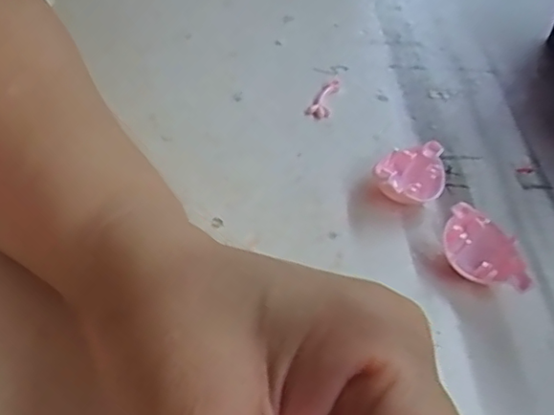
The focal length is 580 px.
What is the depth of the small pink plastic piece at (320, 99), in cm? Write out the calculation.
Opposite edges: (339, 81), (313, 117)
Physical span ≈ 2.3 cm
Span in pixels = sqrt((339 - 313)^2 + (117 - 81)^2) = 44 px
Distance from the camera = focal length * physical span / span in pixels = 580 * 2.3 / 44 = 30.3 cm
